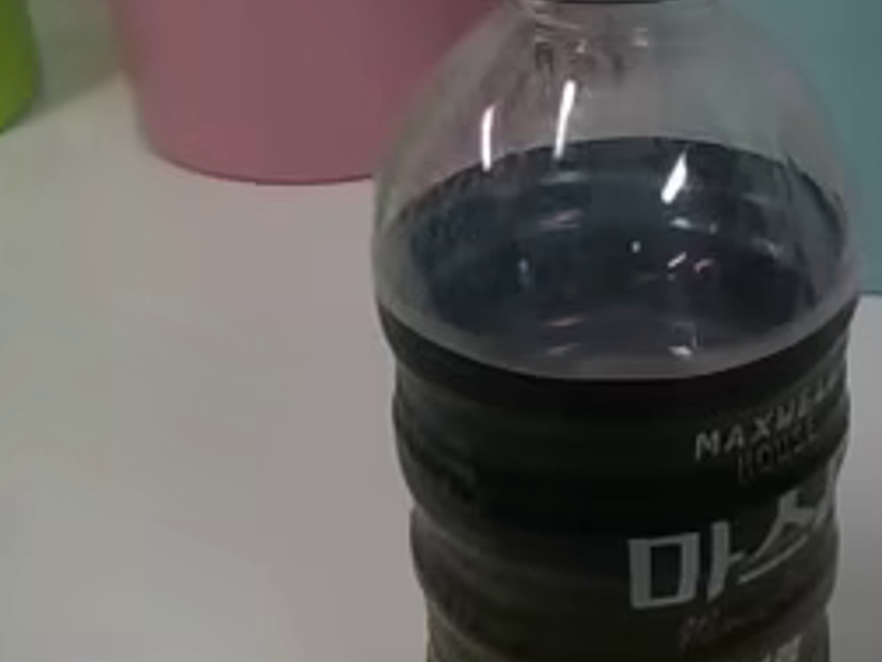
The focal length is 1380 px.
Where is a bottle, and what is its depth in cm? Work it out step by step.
Pixel: (614, 281)
Endpoints: (399, 377), (847, 318)
Span in pixels = √((847 - 399)² + (377 - 318)²) = 452 px
Real span ≈ 6.0 cm
Depth = focal length × real span / span in pixels = 1380 × 6.0 / 452 = 18.3 cm
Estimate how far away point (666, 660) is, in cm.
19.4
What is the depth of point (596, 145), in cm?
16.7
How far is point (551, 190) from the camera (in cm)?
16.8
